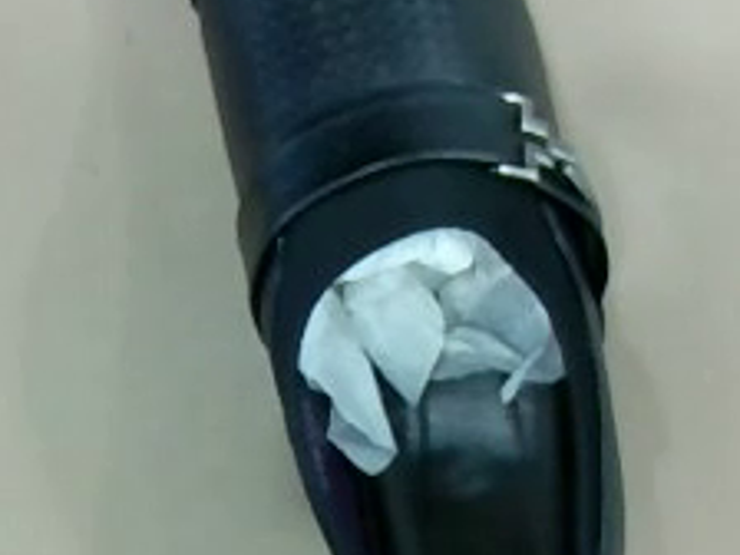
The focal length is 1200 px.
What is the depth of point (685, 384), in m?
0.33
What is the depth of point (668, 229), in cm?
32.4
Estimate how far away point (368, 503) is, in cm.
25.9
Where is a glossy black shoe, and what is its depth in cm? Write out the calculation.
Location: (368, 31)
Edges: (240, 224), (571, 158)
Apparent size = √((571 − 240)² + (224 − 158)²) = 338 px
Actual size ≈ 7.7 cm
Distance from the camera = focal length × actual size ÷ apparent size = 1200 × 7.7 ÷ 338 = 27.3 cm
